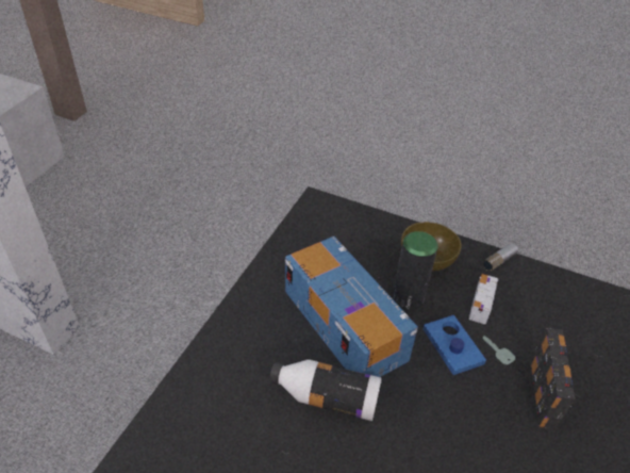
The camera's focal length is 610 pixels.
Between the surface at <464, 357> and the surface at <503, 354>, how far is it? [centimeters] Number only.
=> 7
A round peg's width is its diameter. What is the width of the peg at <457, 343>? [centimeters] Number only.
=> 2
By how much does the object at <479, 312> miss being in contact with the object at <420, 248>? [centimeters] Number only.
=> 8
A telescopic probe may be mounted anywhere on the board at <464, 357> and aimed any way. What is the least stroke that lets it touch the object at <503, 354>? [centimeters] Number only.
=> 2
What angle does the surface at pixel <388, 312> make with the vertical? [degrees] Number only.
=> 90
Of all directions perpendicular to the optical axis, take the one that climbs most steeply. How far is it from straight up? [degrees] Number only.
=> 44
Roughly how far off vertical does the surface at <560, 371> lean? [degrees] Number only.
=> 89
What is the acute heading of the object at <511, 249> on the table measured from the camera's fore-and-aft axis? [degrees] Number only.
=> 49
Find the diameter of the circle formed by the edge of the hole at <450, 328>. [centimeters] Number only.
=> 3
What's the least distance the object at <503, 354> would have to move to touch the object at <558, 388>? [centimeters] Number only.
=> 2
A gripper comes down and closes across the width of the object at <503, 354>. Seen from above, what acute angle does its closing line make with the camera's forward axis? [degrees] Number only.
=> 56
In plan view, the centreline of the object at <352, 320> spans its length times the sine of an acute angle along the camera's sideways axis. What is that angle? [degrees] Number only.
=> 34
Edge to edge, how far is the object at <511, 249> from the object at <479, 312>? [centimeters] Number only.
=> 4
